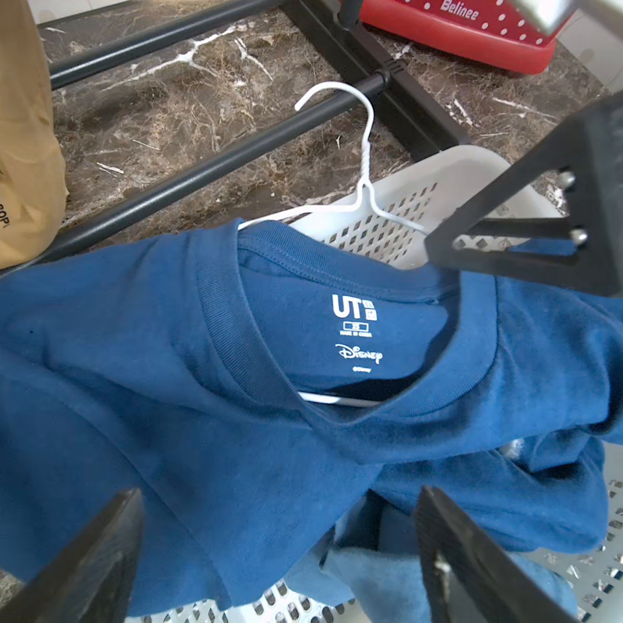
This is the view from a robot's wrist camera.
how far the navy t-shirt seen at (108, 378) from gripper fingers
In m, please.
0.099 m

